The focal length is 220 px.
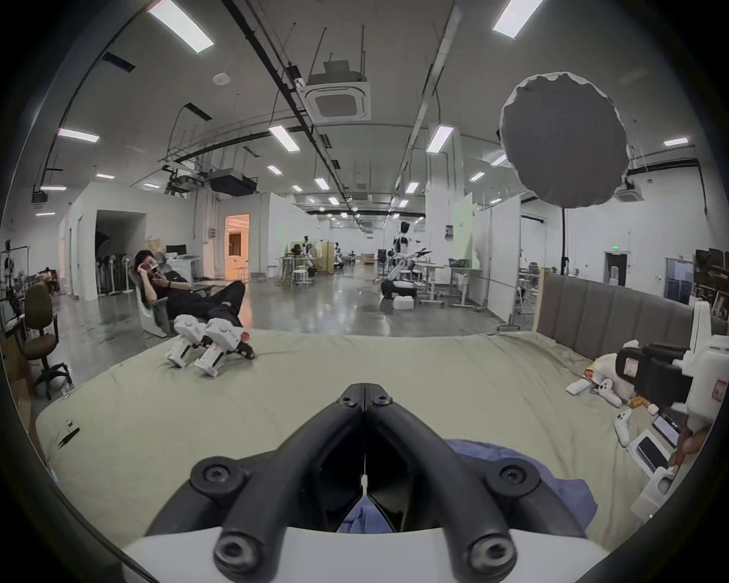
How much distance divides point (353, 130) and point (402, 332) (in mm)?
6021

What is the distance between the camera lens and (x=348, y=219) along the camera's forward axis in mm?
7506

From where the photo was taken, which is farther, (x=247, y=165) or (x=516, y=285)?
(x=247, y=165)

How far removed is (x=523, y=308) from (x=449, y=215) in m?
3.295

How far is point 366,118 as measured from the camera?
2.864 metres

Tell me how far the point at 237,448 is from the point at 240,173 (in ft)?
23.659

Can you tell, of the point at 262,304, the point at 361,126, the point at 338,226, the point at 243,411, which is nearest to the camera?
the point at 243,411

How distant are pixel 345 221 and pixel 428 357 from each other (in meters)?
7.338

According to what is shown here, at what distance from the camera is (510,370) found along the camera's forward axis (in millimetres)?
648

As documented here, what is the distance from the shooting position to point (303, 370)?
0.686 metres

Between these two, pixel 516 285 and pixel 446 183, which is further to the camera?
pixel 446 183

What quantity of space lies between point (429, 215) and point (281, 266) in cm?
490.9

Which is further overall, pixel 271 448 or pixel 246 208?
pixel 246 208

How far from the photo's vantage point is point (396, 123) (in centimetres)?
477.1

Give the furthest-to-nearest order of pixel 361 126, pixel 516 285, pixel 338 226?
pixel 338 226 > pixel 361 126 > pixel 516 285

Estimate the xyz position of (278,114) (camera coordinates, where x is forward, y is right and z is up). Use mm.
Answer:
(3474, -1922, 3962)

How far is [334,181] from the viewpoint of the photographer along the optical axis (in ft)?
23.426

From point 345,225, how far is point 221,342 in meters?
7.354

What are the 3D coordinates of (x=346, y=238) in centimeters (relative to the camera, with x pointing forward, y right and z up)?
(727.7, -64.2, 184.2)

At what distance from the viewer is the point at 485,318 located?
9.775ft

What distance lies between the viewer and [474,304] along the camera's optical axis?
364.6 centimetres

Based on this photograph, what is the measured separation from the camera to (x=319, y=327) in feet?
8.875

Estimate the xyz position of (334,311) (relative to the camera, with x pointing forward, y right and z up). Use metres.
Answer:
(3.402, -0.490, -0.314)
